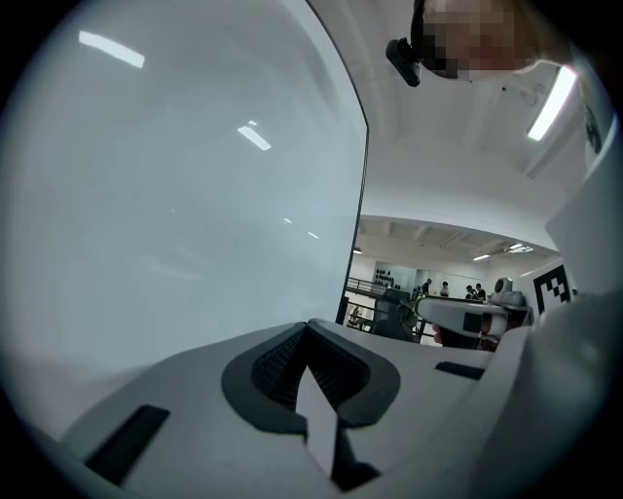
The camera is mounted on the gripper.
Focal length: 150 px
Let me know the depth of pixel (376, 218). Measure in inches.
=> around 99.9 inches
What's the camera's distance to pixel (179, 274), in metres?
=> around 0.069 metres
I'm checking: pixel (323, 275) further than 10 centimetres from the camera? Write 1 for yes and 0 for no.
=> 1
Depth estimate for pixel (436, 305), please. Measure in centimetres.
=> around 12.7 centimetres
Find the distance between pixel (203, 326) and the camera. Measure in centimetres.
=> around 8.4 centimetres
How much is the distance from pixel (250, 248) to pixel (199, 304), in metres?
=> around 0.057 metres
